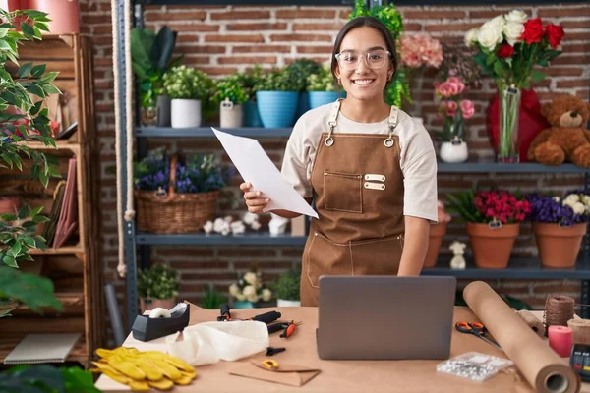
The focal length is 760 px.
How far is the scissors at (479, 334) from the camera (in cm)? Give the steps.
Opposite edges: (454, 327), (499, 345)
Physical span across the view ≈ 12.2 cm
Span in pixels = √((499 - 454)² + (345 - 327)²) = 48 px
Depth = focal length × physical span / span in pixels = 760 × 12.2 / 48 = 193.2 cm
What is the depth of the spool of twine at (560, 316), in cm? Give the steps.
Opposite edges: (547, 296), (547, 336)
Physical span across the view ≈ 10.3 cm
Span in pixels = 336 - 296 = 40 px
Depth = focal length × physical span / span in pixels = 760 × 10.3 / 40 = 195.7 cm
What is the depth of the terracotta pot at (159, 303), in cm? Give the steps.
Opposite edges: (139, 305), (175, 304)
Physical span across the view ≈ 17.9 cm
Span in pixels = √((175 - 139)² + (305 - 304)²) = 36 px
Depth = focal length × physical span / span in pixels = 760 × 17.9 / 36 = 377.9 cm
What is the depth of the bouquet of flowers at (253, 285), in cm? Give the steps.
Opposite edges: (228, 291), (272, 291)
Physical span across the view ≈ 22.1 cm
Span in pixels = 272 - 228 = 44 px
Depth = focal length × physical span / span in pixels = 760 × 22.1 / 44 = 381.7 cm
